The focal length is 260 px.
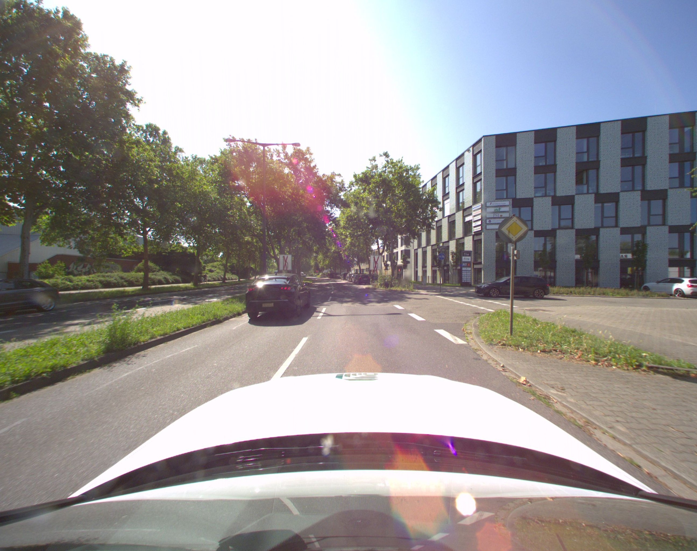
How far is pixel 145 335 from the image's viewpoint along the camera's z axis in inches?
241

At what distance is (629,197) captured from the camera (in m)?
27.8

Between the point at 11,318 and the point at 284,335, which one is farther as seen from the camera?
the point at 11,318

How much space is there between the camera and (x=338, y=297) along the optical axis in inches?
685

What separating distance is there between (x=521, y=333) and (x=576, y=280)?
129 feet

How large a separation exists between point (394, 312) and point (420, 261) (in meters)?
41.5

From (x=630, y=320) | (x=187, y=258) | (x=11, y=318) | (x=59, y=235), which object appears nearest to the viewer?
(x=630, y=320)

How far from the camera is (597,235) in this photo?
2895cm

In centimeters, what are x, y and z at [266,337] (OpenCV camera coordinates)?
(-219, 159, 660)

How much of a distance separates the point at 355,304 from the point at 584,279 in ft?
101

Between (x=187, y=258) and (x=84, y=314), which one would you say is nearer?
(x=84, y=314)

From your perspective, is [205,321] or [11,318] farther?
[11,318]

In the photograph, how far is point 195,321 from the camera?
7.95 m

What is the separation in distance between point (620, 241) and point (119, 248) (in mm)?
53038

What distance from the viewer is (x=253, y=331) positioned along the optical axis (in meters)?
7.38

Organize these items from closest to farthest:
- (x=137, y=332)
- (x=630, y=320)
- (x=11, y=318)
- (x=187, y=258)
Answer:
(x=137, y=332), (x=630, y=320), (x=11, y=318), (x=187, y=258)

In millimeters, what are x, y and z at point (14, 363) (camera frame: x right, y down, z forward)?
(-5096, 1334, 3926)

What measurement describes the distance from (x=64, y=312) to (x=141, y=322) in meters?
10.6

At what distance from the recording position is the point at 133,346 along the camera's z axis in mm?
5552

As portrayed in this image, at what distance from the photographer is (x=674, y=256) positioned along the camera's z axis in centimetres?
2764

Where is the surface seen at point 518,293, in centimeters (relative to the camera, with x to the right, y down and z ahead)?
(1061, 121, 1676)

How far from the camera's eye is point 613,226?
28290 millimetres

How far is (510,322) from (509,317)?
1.43 m
